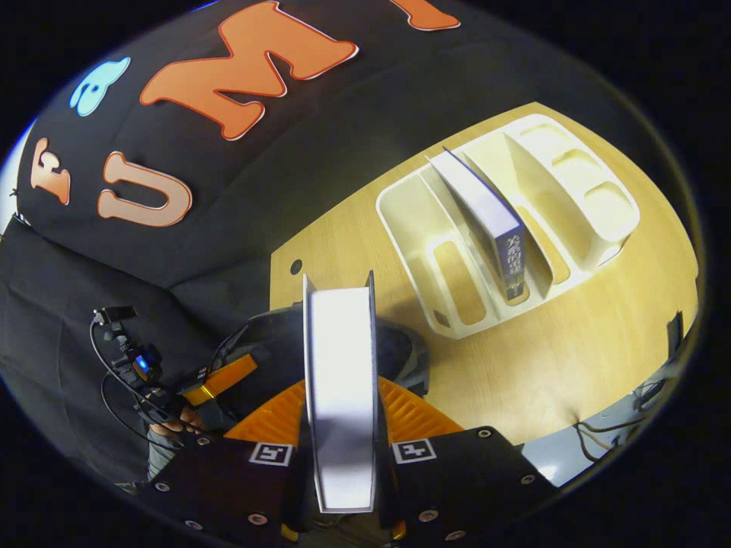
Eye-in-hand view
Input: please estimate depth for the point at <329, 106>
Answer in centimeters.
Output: Approx. 40.2 cm
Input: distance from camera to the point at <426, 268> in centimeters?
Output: Approx. 45.9 cm
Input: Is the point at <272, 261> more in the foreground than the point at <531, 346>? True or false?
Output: False
